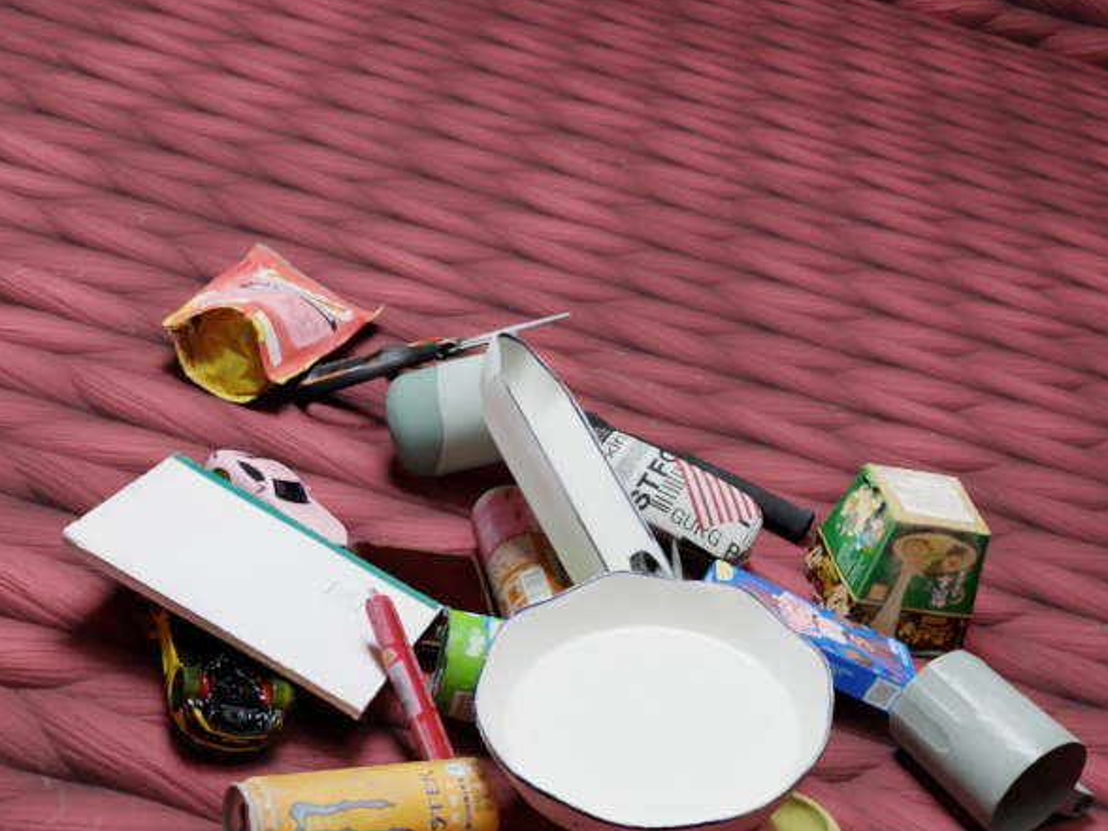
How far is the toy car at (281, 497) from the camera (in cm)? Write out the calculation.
Opposite edges: (208, 456), (349, 539)
Actual size ≈ 11.4 cm
Size in pixels = √((349 - 208)² + (539 - 456)²) = 164 px
Focal length ≈ 1730 px
Distance = focal length × actual size / size in pixels = 1730 × 11.4 / 164 = 120.3 cm
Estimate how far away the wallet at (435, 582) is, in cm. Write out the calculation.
Opposite edges: (355, 541), (433, 668)
Actual size ≈ 10.1 cm
Size in pixels = √((433 - 355)² + (668 - 541)²) = 149 px
Distance = focal length × actual size / size in pixels = 1730 × 10.1 / 149 = 117.3 cm
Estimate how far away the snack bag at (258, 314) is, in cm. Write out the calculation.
Opposite edges: (163, 324), (377, 311)
Actual size ≈ 17.5 cm
Size in pixels = √((377 - 163)² + (324 - 311)²) = 214 px
Distance = focal length × actual size / size in pixels = 1730 × 17.5 / 214 = 141.5 cm
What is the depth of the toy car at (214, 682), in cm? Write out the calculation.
Opposite edges: (149, 611), (296, 695)
Actual size ≈ 10.3 cm
Size in pixels = √((296 - 149)² + (695 - 611)²) = 169 px
Distance = focal length × actual size / size in pixels = 1730 × 10.3 / 169 = 105.4 cm
